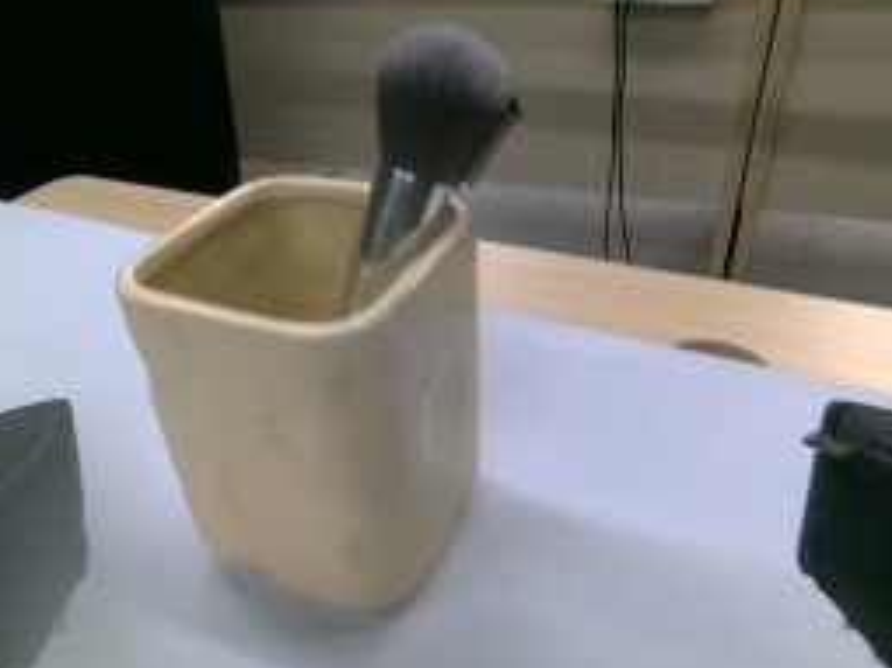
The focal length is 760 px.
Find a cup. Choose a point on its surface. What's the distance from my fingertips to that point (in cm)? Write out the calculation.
Where the fingertips would meet: pixel (432, 434), depth: about 11.2 cm
Cup: pixel (309, 393), depth: about 18.0 cm
Ahead = object depth - fingertip depth = 18.0 - 11.2 = 6.8 cm
Right of the fingertips: about -2.4 cm
Down from the fingertips: about -0.5 cm
Total distance = sqrt(ahead^2 + right^2 + down^2) = sqrt(6.8^2 + (-2.4)^2 + (-0.5)^2) = 7.2 cm
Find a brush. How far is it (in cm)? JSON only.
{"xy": [428, 131], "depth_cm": 19.3}
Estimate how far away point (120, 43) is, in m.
1.22
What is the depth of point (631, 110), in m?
1.31
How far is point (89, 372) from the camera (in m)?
0.36
